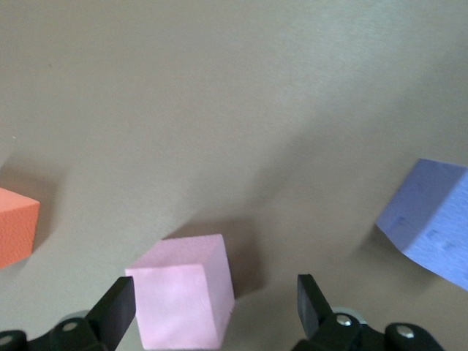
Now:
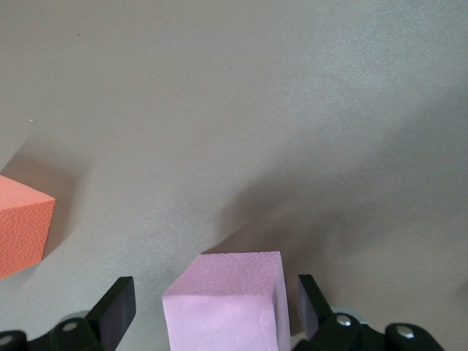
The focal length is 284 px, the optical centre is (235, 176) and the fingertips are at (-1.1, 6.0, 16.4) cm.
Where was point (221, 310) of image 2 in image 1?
[168, 277]
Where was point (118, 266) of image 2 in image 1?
[97, 254]
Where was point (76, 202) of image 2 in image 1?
[57, 204]
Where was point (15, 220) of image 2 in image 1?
[7, 221]
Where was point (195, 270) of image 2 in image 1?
[154, 252]
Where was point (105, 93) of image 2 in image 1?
[76, 111]
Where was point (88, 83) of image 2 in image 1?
[61, 105]
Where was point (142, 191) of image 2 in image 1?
[112, 192]
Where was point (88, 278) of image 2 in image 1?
[72, 266]
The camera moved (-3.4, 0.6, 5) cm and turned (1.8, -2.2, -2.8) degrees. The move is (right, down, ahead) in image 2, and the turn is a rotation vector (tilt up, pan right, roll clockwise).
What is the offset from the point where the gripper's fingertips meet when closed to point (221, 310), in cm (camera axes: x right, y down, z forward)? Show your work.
Same point in image 1: (168, 277)
Lens distortion: small
Without the rotation = (168, 277) rotated by (-1.8, 2.2, 2.8) degrees = (174, 283)
Parallax in x = 174 - 221 = -47 px
Pixels from centre = 174 - 235 = -61 px
Depth = (focal length · move right - pixels from centre · move ahead) / parallax = (284 · (-3.4) - (-61) · 5) / (-47) = (-965.6 - (-305)) / (-47) = -660.6 / (-47) = 14.1 cm
Right of the camera = (x - centre x) · depth / focal length = (221 - 235) · 14.1 / 284 = -0.7 cm
Down from the camera = (y - centre y) · depth / focal length = (310 - 176) · 14.1 / 284 = 6.7 cm
From the fingertips = (right, down, depth) - fingertips = (-0.7, 6.7, 14.1) - (-1.1, 6.0, 16.4) = (0.4, 0.7, -2.3) cm
Would closing now pinch that exact spot? yes
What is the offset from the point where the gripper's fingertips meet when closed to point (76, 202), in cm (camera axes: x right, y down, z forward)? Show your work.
Same point in image 1: (57, 204)
Lens distortion: small
Without the rotation = (57, 204) rotated by (-1.8, 2.2, 2.8) degrees = (70, 204)
Parallax in x = 70 - 76 = -6 px, too small to triangulate
Depth by eye ≈ 21.9 cm
Right of the camera = (x - centre x) · depth / focal length = (76 - 235) · 21.9 / 284 = -12.3 cm
Down from the camera = (y - centre y) · depth / focal length = (202 - 176) · 21.9 / 284 = 2.0 cm
From the fingertips = (right, down, depth) - fingertips = (-12.3, 2.0, 21.9) - (-1.1, 6.0, 16.4) = (-11.2, -4.0, 5.5) cm
Would closing now pinch that exact spot? no
